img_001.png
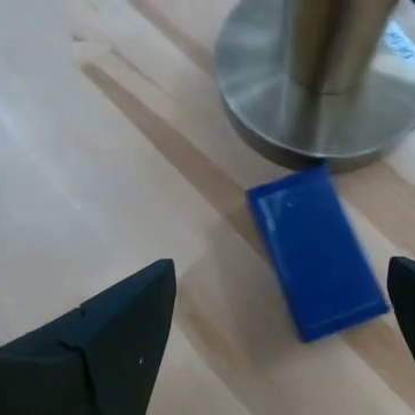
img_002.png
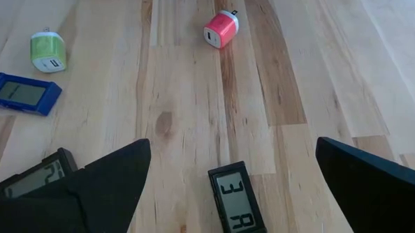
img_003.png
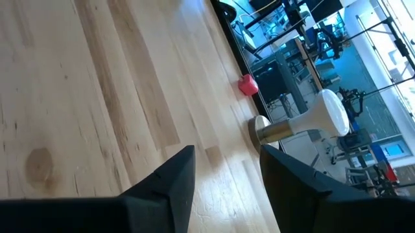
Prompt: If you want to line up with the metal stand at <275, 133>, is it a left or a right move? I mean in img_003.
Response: right

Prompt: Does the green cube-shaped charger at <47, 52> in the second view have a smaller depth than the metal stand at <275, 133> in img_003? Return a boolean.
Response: true

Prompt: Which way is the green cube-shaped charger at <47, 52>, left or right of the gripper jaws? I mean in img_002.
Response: left

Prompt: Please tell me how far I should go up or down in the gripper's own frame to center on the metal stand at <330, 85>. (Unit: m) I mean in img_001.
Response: up by 0.048 metres

